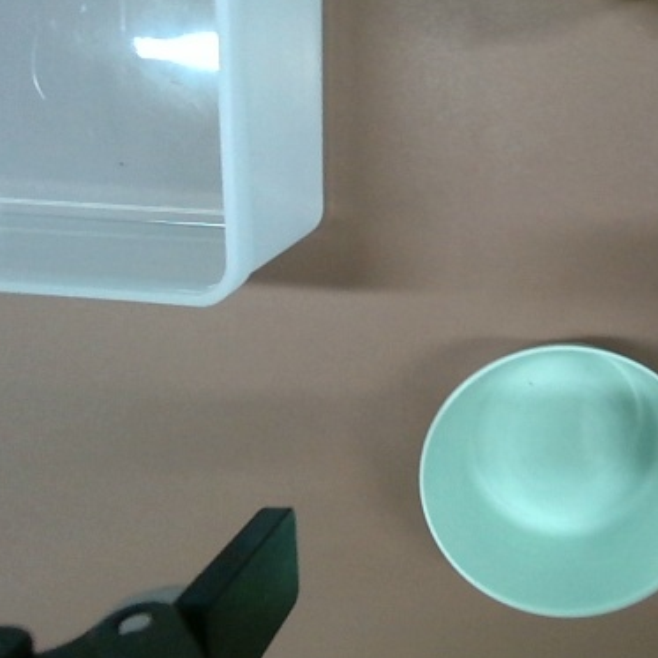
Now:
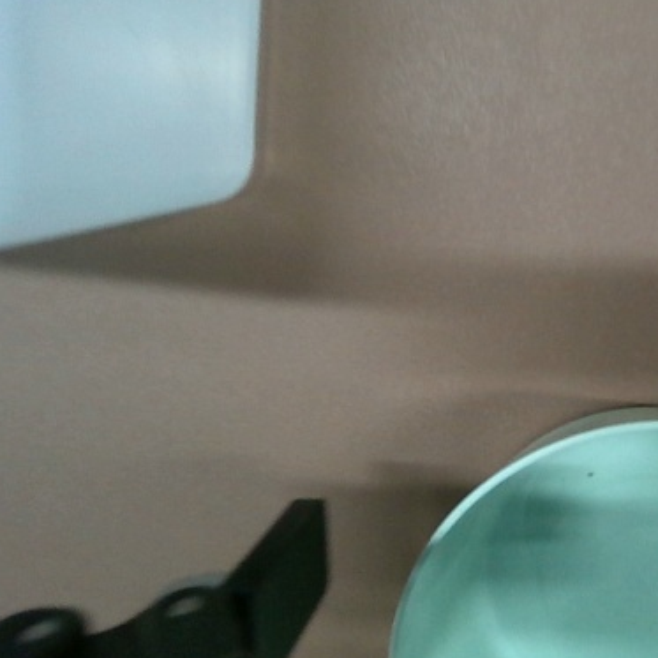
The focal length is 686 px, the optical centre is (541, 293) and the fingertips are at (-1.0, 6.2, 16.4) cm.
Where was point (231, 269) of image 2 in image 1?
[315, 273]
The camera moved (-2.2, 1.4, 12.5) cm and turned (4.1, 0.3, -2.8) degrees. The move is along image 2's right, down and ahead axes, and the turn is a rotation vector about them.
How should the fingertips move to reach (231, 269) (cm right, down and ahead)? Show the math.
Same point in image 1: (315, 273)
Lens distortion: small
Without the rotation = (315, 273) rotated by (-4.1, -0.3, 2.8) degrees = (311, 311)
Shift in x = 311 − 231 = 80 px
Pixels from centre = 311 − 541 = -230 px
Depth = (focal length × move right − pixels from centre × move ahead) / shift = (686 × (-2.2) − (-230) × 12.5) / 80 = (-1509.2 − (-2875)) / 80 = 1365.8 / 80 = 17.1 cm
Right of the camera = (x − centre x) × depth / focal length = (231 − 541) × 17.1 / 686 = -7.7 cm
Down from the camera = (y − centre y) × depth / focal length = (269 − 293) × 17.1 / 686 = -0.6 cm
Offset = (right, down, depth) − fingertips = (-7.7, -0.6, 17.1) − (-1.0, 6.2, 16.4) = (-6.7, -6.8, 0.7) cm
Is that point where the fingertips would close? no
